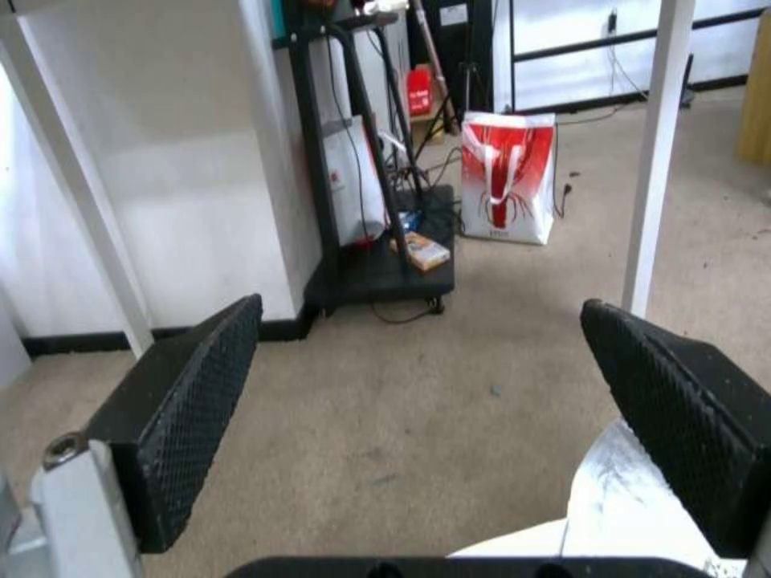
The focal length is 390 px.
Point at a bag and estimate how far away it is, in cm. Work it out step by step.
Location: (507, 201)
Endpoints: (463, 177), (552, 179)
Apparent size = √((552 - 463)² + (179 - 177)²) = 89 px
Real size ≈ 27.6 cm
Depth = focal length · real size / apparent size = 390 · 27.6 / 89 = 120.9 cm
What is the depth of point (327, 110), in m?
1.15
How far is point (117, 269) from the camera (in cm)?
96.7
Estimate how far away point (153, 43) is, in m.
0.82
